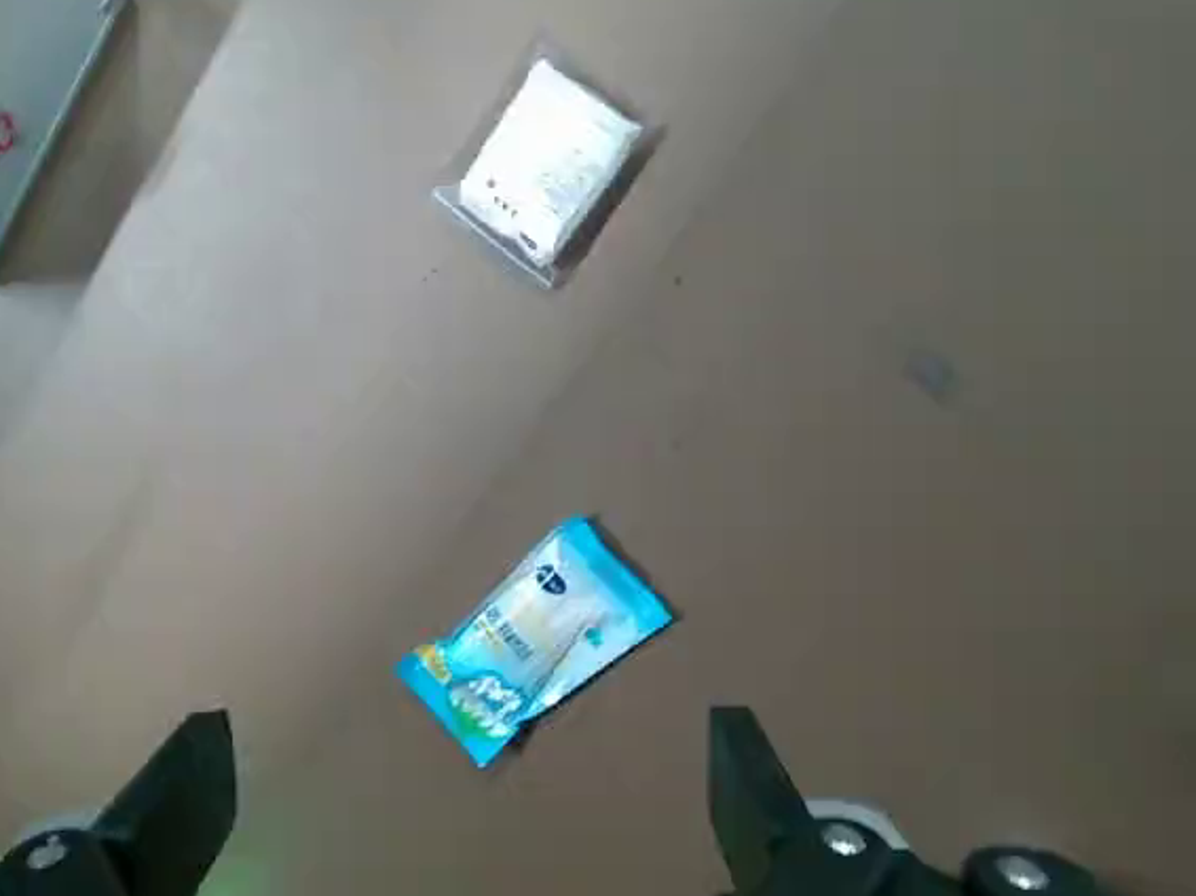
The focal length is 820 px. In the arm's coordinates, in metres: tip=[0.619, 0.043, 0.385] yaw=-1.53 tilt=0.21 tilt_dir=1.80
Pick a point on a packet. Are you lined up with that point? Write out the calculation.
Packet: at (569, 609)
Where the gripper would land: (633, 423)
Error right in the image ≈ -0.040 m
Error up in the image ≈ -0.125 m
Image right, in the arm's axes = (cos(yaw), sin(yaw)) = (cos(-1.53), sin(-1.53)) = (0.041, -0.999)
Image up, in the arm's axes = (-sin(yaw), cos(yaw)) = (0.999, 0.041)
Move = error right × image right + error up × image up = -0.040 × (0.041, -0.999) + (-0.125) × (0.999, 0.041) = (-0.127, 0.035) m
Goal = tip + move = (0.619, 0.043) + (-0.127, 0.035) = (0.492, 0.078) m
Distance to move = √((-0.127)² + 0.035²) = 0.132 m
Lined up (within 0.02 m)? 0.132 ≥ 0.02, so no
